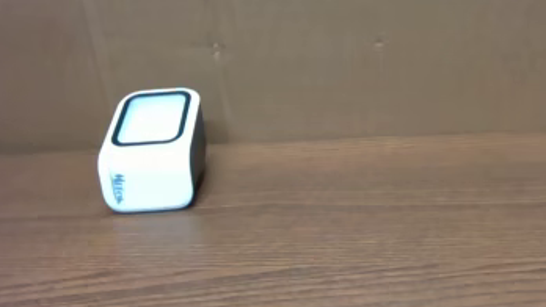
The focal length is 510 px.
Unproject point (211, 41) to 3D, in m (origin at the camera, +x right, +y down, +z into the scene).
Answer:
(-0.071, -0.133, 0.619)

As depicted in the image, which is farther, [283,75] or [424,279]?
[283,75]

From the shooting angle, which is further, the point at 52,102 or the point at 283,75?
the point at 52,102

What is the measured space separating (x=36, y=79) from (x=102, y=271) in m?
0.338

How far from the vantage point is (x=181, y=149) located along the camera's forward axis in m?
0.506

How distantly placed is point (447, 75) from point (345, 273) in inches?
12.20

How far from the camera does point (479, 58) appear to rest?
0.576 metres

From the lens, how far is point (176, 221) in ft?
1.646

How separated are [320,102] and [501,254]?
0.306m

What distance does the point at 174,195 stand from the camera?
20.21 inches

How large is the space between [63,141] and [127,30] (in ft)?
0.609

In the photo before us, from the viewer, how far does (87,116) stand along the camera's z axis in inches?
27.04

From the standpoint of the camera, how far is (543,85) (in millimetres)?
577

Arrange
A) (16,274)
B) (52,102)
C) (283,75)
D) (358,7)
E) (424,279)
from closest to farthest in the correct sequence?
1. (424,279)
2. (16,274)
3. (358,7)
4. (283,75)
5. (52,102)

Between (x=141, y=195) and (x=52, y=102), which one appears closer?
(x=141, y=195)

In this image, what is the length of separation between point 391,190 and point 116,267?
26.5 cm

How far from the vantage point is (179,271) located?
0.429 m

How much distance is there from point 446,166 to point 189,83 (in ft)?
1.069

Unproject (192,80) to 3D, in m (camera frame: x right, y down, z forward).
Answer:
(-0.097, -0.090, 0.643)

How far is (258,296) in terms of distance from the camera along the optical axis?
0.386 m

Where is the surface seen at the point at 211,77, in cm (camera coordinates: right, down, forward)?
(-7.3, -9.3, 63.8)

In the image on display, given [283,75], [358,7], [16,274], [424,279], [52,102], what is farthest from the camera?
[52,102]

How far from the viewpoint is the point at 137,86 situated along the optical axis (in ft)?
2.161
